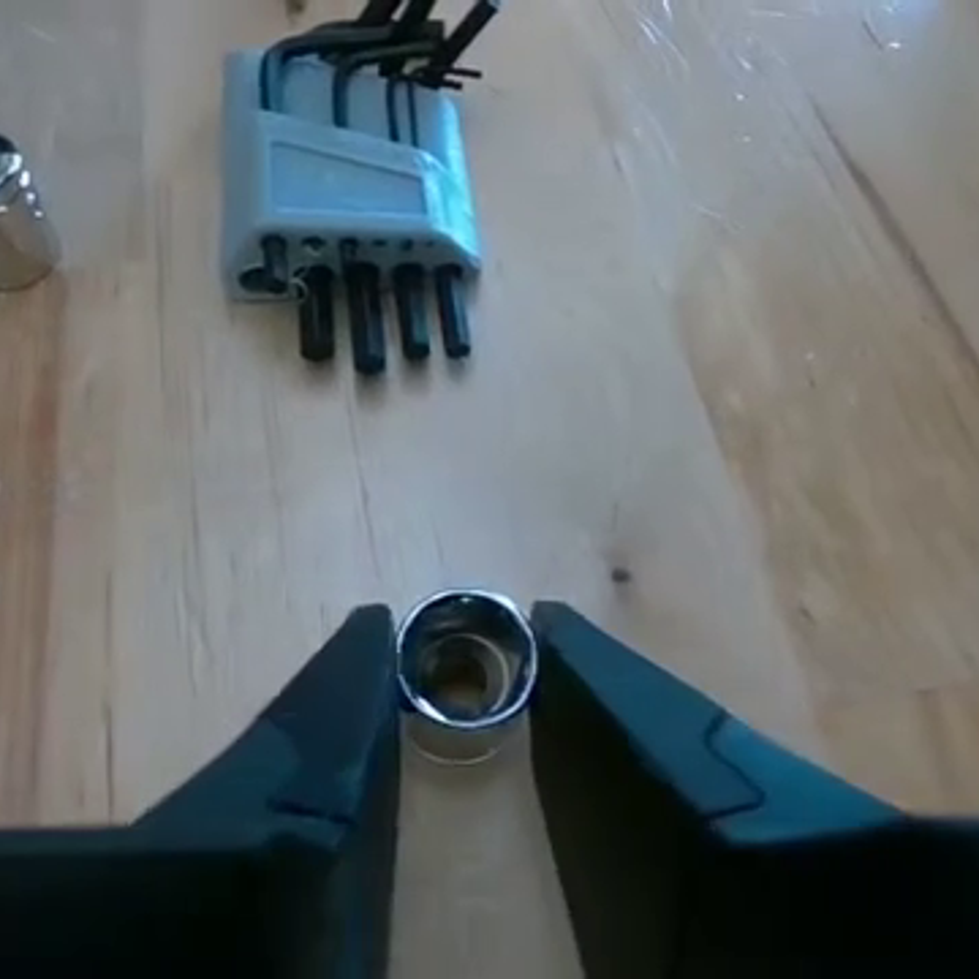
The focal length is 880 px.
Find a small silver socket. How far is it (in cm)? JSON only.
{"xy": [466, 637], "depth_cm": 11.6}
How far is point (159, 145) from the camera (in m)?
0.169
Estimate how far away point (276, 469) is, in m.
0.135
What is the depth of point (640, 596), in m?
0.124
